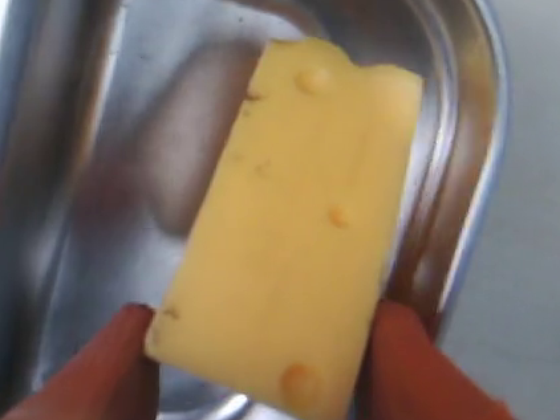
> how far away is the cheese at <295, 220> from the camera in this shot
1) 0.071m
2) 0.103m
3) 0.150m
2
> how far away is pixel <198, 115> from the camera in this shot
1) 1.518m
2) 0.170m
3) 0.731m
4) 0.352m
2
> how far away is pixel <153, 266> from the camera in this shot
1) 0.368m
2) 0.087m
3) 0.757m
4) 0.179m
4
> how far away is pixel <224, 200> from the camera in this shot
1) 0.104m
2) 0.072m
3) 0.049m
1
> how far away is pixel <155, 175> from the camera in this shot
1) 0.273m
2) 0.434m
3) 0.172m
3
